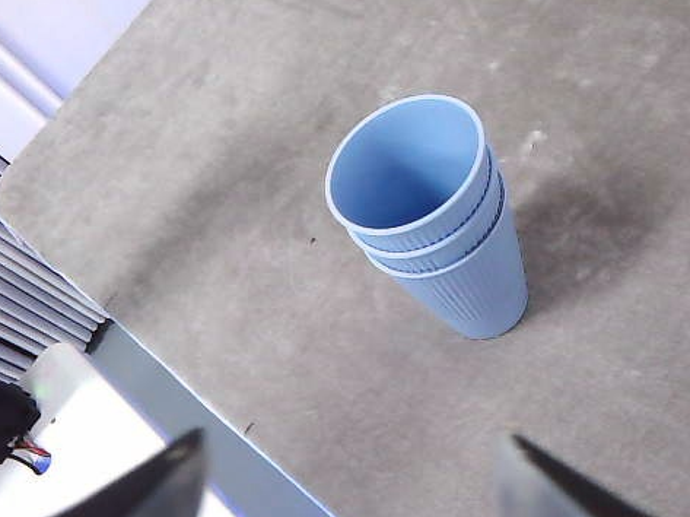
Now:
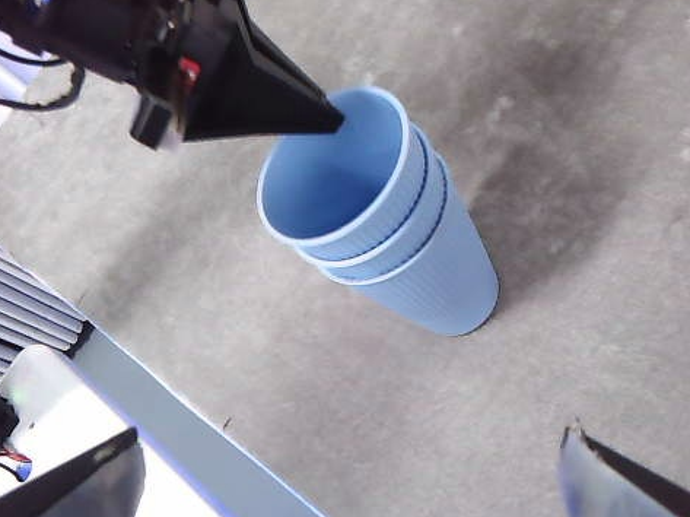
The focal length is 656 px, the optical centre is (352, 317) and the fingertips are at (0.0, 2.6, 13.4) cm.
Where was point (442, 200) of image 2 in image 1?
[497, 209]
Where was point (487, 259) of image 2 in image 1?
[523, 273]
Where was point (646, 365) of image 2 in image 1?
[669, 392]
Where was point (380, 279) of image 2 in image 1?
[428, 275]
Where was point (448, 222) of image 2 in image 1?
[499, 231]
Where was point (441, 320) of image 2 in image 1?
[471, 327]
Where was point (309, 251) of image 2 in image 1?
[368, 241]
